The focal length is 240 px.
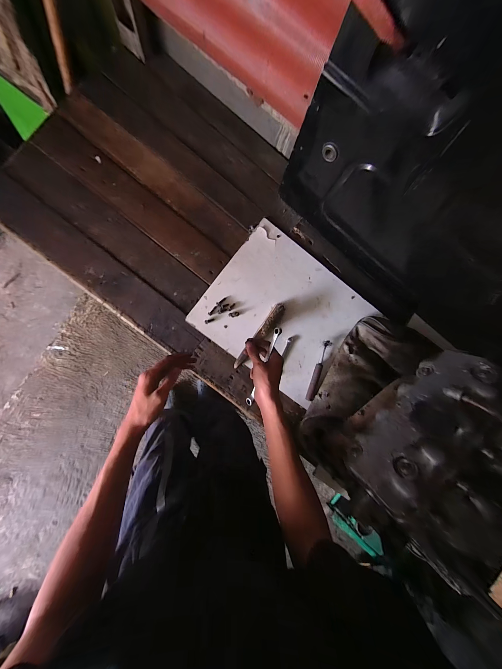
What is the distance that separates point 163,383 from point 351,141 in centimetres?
68.7

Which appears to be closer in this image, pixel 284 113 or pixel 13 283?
pixel 284 113

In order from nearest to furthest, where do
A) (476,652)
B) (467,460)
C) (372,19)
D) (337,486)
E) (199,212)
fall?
(372,19)
(467,460)
(337,486)
(199,212)
(476,652)

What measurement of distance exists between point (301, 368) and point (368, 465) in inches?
11.43

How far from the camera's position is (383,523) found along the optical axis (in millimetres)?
406

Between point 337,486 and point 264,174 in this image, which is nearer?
point 337,486

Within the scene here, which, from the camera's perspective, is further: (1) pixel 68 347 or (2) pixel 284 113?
(1) pixel 68 347

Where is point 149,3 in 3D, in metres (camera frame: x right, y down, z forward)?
(-0.224, -0.727, 0.524)

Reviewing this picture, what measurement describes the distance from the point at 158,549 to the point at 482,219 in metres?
0.949

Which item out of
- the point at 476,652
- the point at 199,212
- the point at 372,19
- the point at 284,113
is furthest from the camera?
the point at 476,652

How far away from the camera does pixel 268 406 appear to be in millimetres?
443

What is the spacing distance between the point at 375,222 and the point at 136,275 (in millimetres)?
693

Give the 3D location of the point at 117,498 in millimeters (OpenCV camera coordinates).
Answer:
(-199, 245, 356)

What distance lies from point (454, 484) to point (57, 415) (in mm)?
1481

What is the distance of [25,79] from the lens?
66.5 cm

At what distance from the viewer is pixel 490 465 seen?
0.394 meters

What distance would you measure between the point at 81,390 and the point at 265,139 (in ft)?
4.275

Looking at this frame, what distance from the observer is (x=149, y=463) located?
0.619m

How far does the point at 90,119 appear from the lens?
24.01 inches

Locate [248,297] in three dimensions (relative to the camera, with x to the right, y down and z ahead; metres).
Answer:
(-0.007, -0.100, 0.653)

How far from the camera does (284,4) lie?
1.250 ft

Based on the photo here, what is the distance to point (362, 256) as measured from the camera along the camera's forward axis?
0.665 m

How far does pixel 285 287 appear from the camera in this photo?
0.676 m
